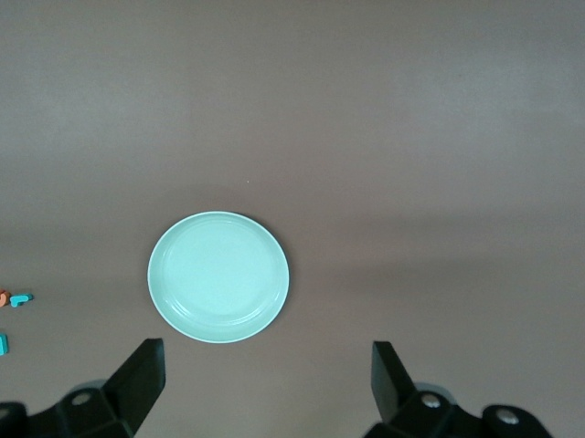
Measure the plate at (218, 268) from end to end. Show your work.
True size ≈ 19.8 cm
Edges: (148, 277), (288, 277)
Apparent size = 288 − 148 = 140 px
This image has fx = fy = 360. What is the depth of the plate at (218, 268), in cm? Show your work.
Depth = focal length × true size / apparent size = 360 × 19.8 / 140 = 50.9 cm
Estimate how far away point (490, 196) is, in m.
0.525
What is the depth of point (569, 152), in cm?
51.8
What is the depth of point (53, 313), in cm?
52.5
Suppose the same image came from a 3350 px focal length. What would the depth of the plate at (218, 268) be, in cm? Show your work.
Depth = focal length × true size / apparent size = 3350 × 19.8 / 140 = 473.8 cm
